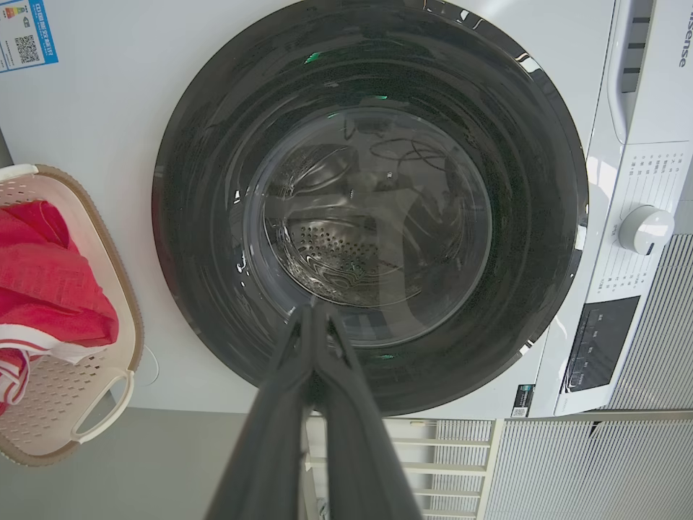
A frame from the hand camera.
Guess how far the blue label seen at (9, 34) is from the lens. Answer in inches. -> 13.8 inches from the camera.
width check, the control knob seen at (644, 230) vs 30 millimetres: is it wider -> yes
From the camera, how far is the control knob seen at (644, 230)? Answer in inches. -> About 14.5 inches.
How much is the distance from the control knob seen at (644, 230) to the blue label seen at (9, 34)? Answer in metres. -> Roughly 0.703 metres in a straight line.
